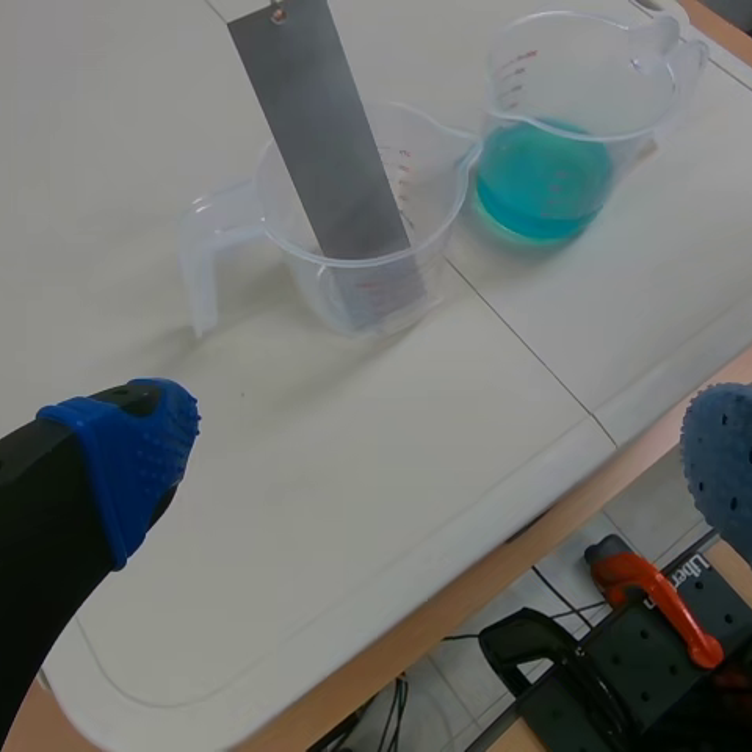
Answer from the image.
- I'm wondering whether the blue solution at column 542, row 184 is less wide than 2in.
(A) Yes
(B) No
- B
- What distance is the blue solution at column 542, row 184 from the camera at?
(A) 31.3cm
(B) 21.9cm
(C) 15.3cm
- A
